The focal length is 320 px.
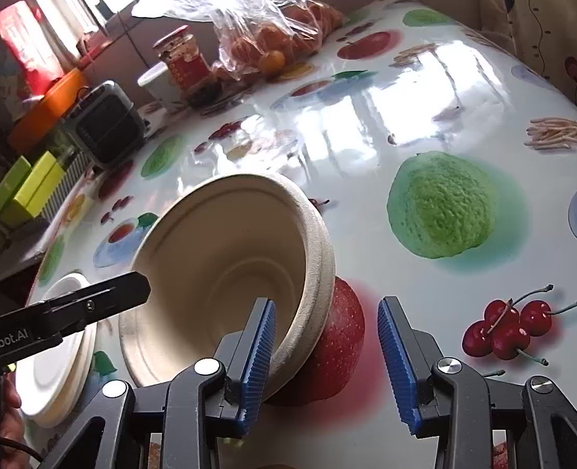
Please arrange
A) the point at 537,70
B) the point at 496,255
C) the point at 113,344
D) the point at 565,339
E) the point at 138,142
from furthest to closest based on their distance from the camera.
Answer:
the point at 138,142 → the point at 537,70 → the point at 113,344 → the point at 496,255 → the point at 565,339

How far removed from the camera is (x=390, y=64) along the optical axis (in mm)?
318

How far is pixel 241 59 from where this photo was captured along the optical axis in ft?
1.431

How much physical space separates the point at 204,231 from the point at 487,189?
18.1cm

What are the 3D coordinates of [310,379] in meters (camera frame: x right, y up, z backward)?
(0.010, -0.078, -0.158)

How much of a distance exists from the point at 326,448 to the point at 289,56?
0.467 m

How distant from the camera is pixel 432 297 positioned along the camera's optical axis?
15.5 cm

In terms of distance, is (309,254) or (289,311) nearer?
(309,254)

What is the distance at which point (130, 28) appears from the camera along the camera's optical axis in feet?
2.014

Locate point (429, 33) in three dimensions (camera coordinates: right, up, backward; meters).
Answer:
(0.175, 0.259, -0.318)

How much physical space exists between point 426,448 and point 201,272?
161mm

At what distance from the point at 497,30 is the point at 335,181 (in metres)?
0.617

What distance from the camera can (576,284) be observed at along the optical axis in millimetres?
111

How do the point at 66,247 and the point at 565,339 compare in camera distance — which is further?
the point at 66,247

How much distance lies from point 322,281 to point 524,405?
8.5cm

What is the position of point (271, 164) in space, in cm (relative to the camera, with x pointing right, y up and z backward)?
(-1.6, 6.5, -29.0)

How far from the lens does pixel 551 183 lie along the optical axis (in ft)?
0.480

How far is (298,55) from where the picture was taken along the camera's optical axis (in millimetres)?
423

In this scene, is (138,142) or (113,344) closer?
(113,344)

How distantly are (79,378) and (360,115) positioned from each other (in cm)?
35.3

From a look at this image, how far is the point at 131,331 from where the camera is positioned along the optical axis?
158 millimetres

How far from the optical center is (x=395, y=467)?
4.39 inches

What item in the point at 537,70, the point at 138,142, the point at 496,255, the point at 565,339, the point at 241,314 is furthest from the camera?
the point at 138,142
